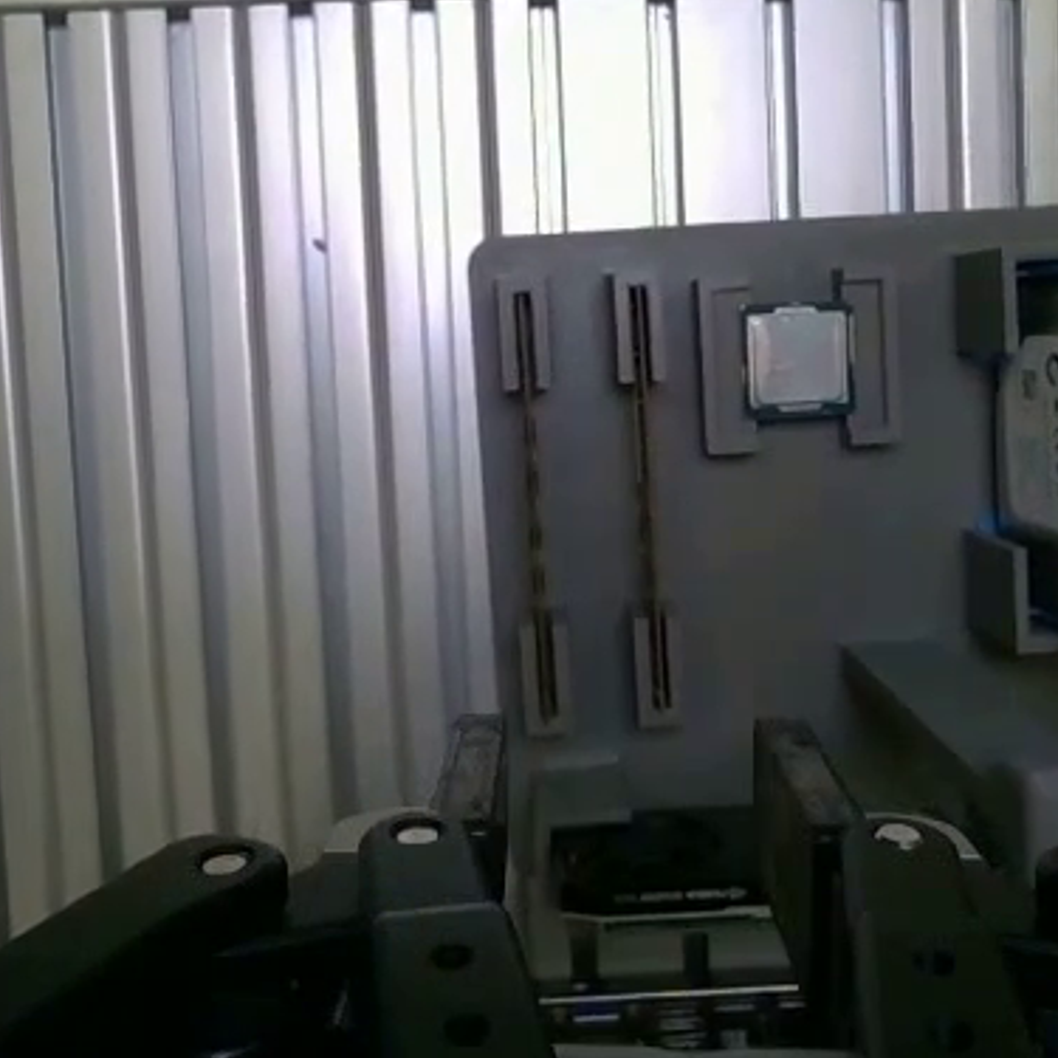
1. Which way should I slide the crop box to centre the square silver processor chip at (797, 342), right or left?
Right.
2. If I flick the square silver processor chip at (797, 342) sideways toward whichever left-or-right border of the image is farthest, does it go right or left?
Left.
